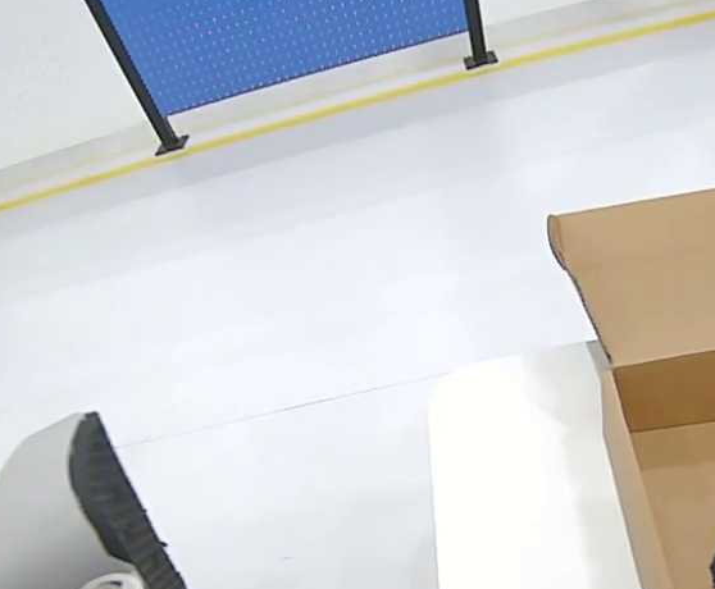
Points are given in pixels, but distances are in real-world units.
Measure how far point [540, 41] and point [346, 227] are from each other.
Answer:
4.4 feet
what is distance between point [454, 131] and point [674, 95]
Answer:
2.5 feet
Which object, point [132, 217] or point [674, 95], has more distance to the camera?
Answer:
point [132, 217]
